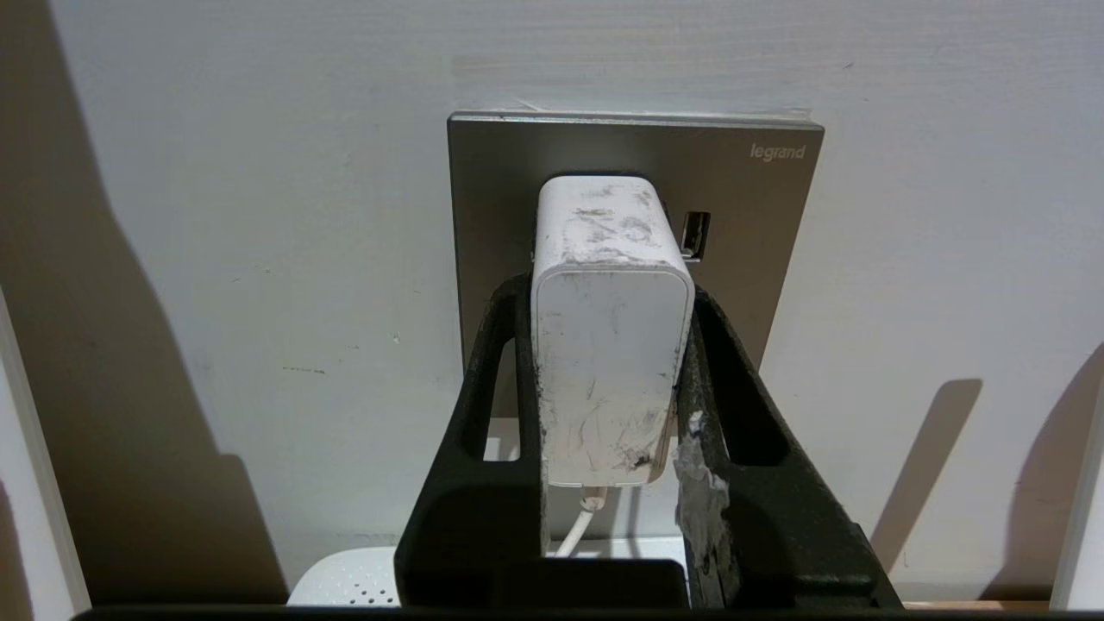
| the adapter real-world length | 7.0cm |
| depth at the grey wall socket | 13.3cm |
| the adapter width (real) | 3.0cm |
